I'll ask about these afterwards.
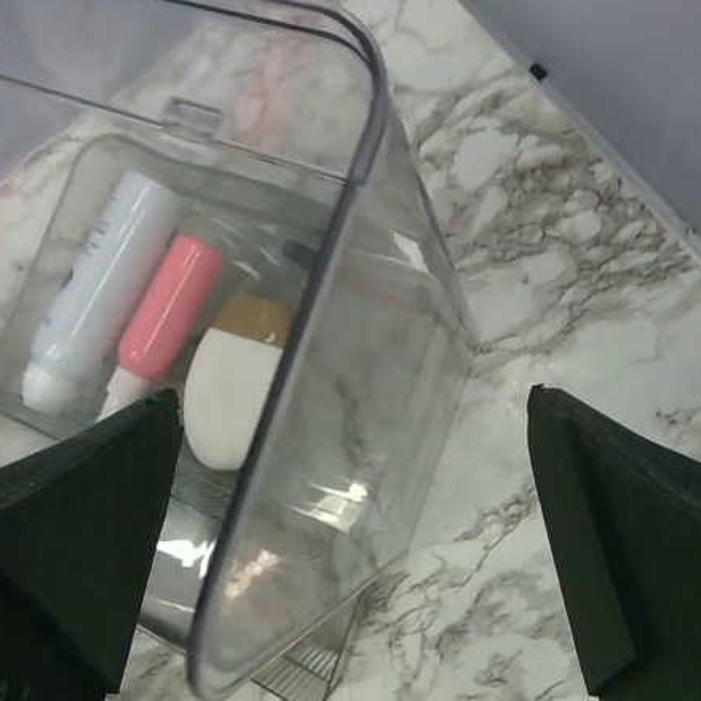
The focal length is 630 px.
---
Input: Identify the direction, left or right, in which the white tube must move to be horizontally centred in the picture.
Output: right
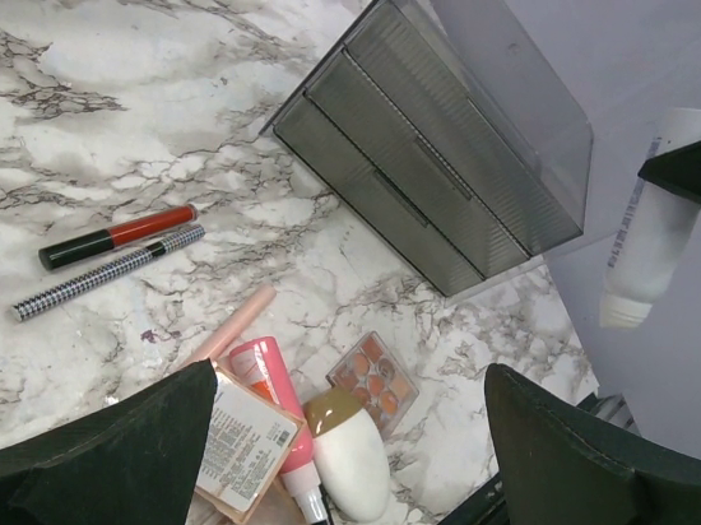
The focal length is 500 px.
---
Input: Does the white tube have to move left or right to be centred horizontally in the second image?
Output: left
